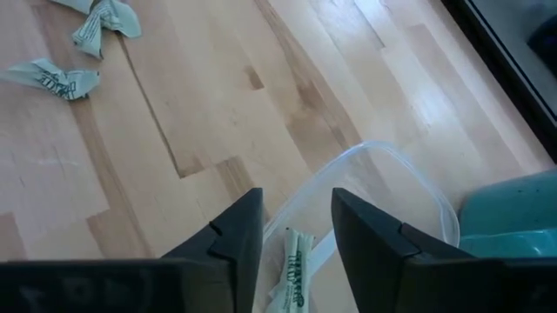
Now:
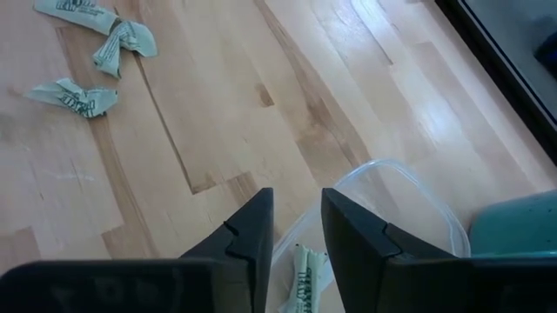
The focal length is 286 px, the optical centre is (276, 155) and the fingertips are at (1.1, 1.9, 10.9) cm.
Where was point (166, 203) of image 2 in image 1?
[153, 187]
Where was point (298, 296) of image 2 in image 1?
[289, 278]
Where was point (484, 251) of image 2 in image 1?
[473, 233]
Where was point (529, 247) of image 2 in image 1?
[518, 226]
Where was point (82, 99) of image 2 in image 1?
[62, 80]
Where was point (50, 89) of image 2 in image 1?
[26, 70]
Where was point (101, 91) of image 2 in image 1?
[82, 72]
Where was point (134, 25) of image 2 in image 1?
[116, 4]
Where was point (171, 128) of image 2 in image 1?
[158, 111]
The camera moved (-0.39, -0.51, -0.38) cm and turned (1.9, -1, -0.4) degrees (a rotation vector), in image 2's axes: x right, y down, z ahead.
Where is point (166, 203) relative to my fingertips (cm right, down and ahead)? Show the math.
Same point in image 1: (153, 187)
Lens distortion: small
With the camera's turn undone = (153, 187) rotated by (-1.9, 1, 0.4) degrees = (158, 196)
Disparity in x = 158 - 166 = -8 px, too small to triangulate
Estimated depth ≈ 18.4 cm
Right of the camera = (x - centre x) × depth / focal length = (166 - 276) × 18.4 / 286 = -7.1 cm
Down from the camera = (y - centre y) × depth / focal length = (203 - 155) × 18.4 / 286 = 3.1 cm
Offset = (right, down, depth) - fingertips = (-7.1, 3.1, 18.4) - (1.1, 1.9, 10.9) = (-8.2, 1.2, 7.5) cm
Between the fingers? no
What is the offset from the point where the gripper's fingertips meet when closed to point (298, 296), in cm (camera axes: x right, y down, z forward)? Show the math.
Same point in image 1: (289, 278)
Lens distortion: small
With the camera's turn undone = (289, 278) rotated by (-1.9, 1, 0.4) degrees = (293, 290)
Disparity in y = 290 - 296 = -6 px, too small to triangulate
Estimated depth ≈ 17.3 cm
Right of the camera = (x - centre x) × depth / focal length = (298 - 276) × 17.3 / 286 = 1.3 cm
Down from the camera = (y - centre y) × depth / focal length = (296 - 155) × 17.3 / 286 = 8.5 cm
Offset = (right, down, depth) - fingertips = (1.3, 8.5, 17.3) - (1.1, 1.9, 10.9) = (0.2, 6.6, 6.4) cm
Between the fingers? no
